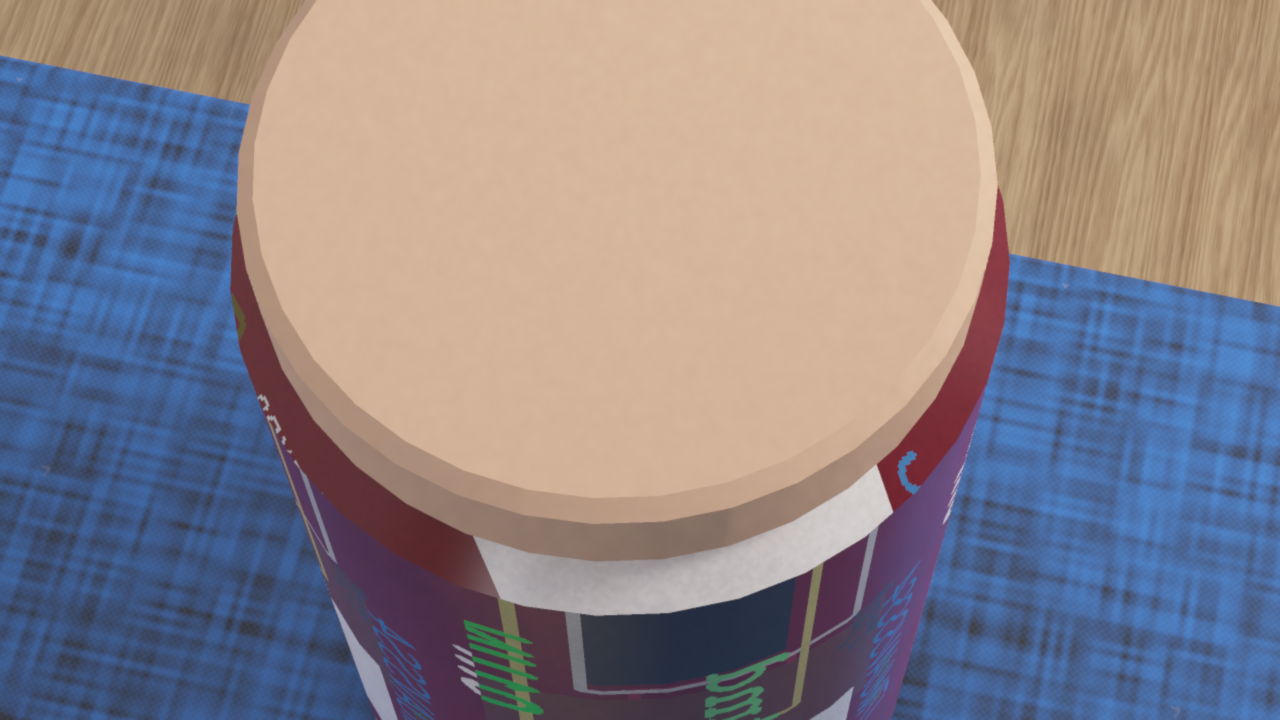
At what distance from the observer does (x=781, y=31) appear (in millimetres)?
274

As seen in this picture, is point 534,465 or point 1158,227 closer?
point 534,465

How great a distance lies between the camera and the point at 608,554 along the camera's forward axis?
0.854ft

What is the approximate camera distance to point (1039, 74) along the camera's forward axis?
4.518 ft

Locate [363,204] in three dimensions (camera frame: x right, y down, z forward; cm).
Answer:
(-2.9, -1.6, 26.5)

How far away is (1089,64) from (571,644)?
3.766 ft

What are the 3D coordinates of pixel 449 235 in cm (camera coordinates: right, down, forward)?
(-2.0, -1.3, 26.4)

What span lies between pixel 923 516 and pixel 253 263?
82mm

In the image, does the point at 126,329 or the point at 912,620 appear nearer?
the point at 912,620

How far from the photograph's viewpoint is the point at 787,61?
10.71 inches

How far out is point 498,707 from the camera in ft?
1.008

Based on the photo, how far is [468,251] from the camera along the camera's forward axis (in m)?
0.263

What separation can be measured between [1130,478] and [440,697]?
14.7 centimetres

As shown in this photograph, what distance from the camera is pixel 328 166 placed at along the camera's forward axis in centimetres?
26.7

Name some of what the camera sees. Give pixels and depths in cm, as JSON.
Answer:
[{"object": "jar", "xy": [622, 343], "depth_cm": 25.8}]

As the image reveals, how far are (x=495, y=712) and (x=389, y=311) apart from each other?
7.0 cm

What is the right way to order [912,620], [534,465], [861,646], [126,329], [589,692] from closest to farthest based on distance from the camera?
[534,465]
[589,692]
[861,646]
[912,620]
[126,329]

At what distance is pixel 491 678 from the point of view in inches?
11.68
